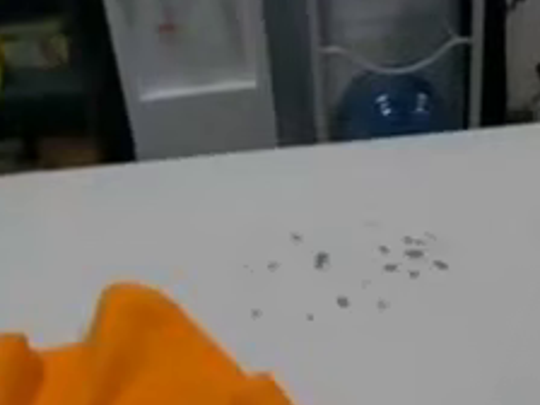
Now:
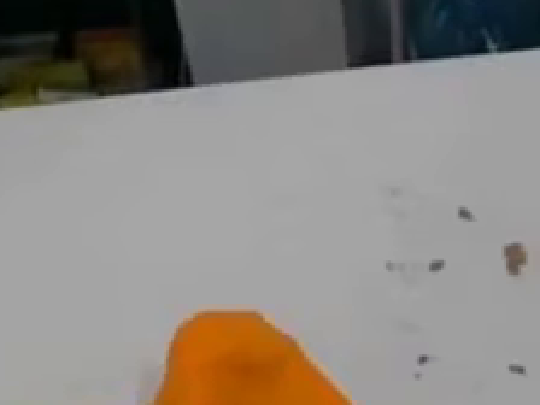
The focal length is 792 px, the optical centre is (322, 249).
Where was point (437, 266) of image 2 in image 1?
[271, 264]
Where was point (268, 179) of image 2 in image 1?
[172, 218]
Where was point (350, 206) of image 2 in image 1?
[223, 232]
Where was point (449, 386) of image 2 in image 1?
[266, 324]
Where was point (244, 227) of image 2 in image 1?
[153, 245]
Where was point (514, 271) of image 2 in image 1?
[318, 266]
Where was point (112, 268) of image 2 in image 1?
[64, 269]
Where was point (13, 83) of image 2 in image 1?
out of view
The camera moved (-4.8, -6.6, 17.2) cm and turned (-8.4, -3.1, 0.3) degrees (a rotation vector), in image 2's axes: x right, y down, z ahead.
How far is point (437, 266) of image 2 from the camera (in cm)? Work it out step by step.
Same point in image 1: (271, 264)
Lens distortion: small
With the camera's turn undone = (271, 264) rotated by (8.4, 3.1, -0.3) degrees = (314, 148)
Disparity in x = 314 - 437 = -123 px
Pixels from centre = 314 - 322 = -8 px
Depth = (focal length * move right - pixels from centre * move ahead) / disparity = (792 * (-4.8) - (-8) * 17.2) / (-123) = (-3801.6 - (-137.6)) / (-123) = -3664 / (-123) = 29.8 cm
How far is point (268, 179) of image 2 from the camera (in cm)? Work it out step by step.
Same point in image 1: (172, 218)
Lens distortion: small
With the camera's turn undone = (172, 218) rotated by (8.4, 3.1, -0.3) degrees = (213, 102)
Disparity in y = 102 - 179 = -77 px
Pixels from centre = 102 - 249 = -147 px
Depth = (focal length * move down - pixels from centre * move ahead) / disparity = (792 * (-6.6) - (-147) * 17.2) / (-77) = (-5227.2 - (-2528.4)) / (-77) = -2698.8 / (-77) = 35.0 cm
